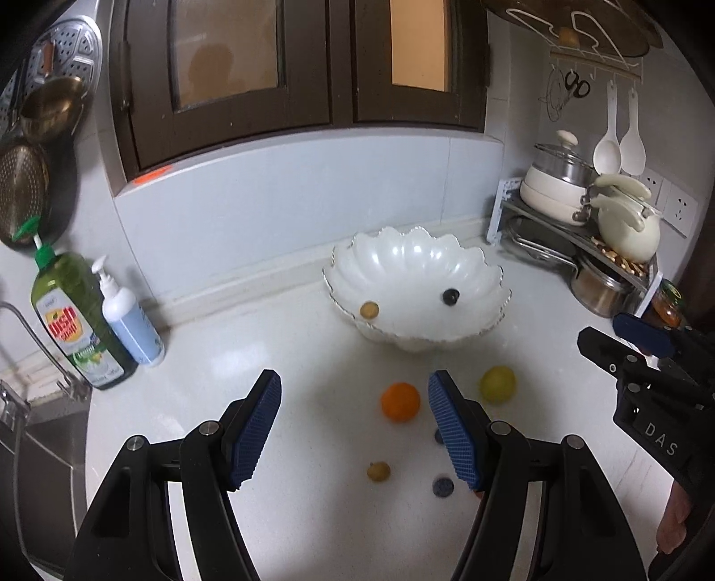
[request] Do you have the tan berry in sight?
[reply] yes
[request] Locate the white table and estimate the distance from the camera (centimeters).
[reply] [313, 358], 36.9 centimetres
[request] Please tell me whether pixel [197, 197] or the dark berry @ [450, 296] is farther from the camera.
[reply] Between pixel [197, 197] and the dark berry @ [450, 296], the more distant from the lens is the dark berry @ [450, 296].
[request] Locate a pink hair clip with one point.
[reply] No pink hair clip in view, so I can't say.
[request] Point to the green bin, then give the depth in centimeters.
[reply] I don't see a green bin.
